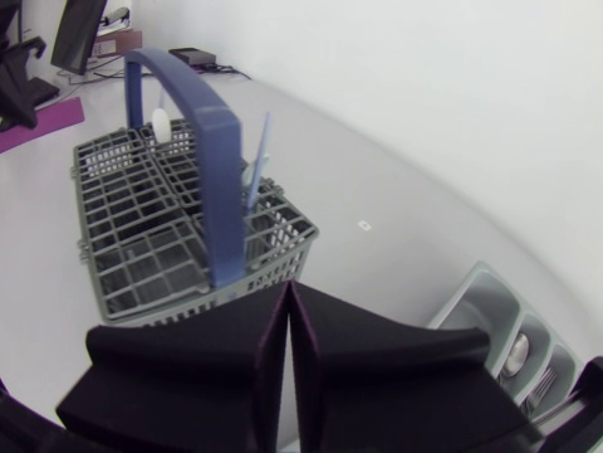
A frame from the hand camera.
Point (500, 181) nearer to the lens than point (155, 285)?
no
So how far is point (304, 176) from point (155, 285), in inches?
14.2
Depth to point (292, 161), please. [inches]
19.6
Give me the range from the camera to point (304, 176). [inches]
18.5
